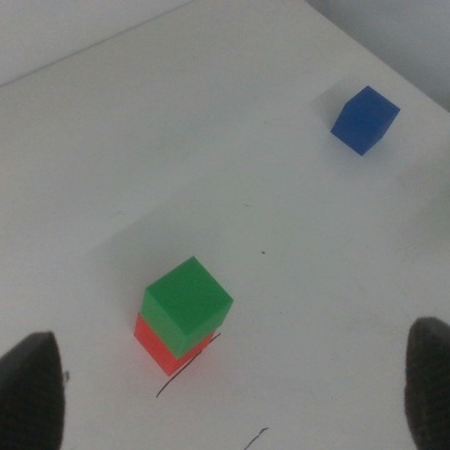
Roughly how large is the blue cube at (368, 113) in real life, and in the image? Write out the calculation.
Actual size ~ 7.3 cm
Edges: (346, 144), (382, 96)
Size in pixels = sqrt((382 - 346)**2 + (144 - 96)**2) = 60 px
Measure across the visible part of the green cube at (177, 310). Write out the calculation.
Actual size ~ 6.6 cm
Edges: (154, 329), (216, 281)
Size in pixels = sqrt((216 - 154)**2 + (329 - 281)**2) = 78 px
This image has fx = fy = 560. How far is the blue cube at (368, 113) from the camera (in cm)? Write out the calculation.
Distance = focal length * actual size / size in pixels = 560 * 7.3 / 60 = 68.1 cm
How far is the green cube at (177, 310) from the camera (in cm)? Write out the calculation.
Distance = focal length * actual size / size in pixels = 560 * 6.6 / 78 = 47.4 cm
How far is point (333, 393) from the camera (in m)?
0.522
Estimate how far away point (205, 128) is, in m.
0.684
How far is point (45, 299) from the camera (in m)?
0.528
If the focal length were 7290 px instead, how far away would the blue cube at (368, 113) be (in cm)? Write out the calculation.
Distance = focal length * actual size / size in pixels = 7290 * 7.3 / 60 = 887.0 cm
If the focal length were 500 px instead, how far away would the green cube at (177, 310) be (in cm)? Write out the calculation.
Distance = focal length * actual size / size in pixels = 500 * 6.6 / 78 = 42.3 cm
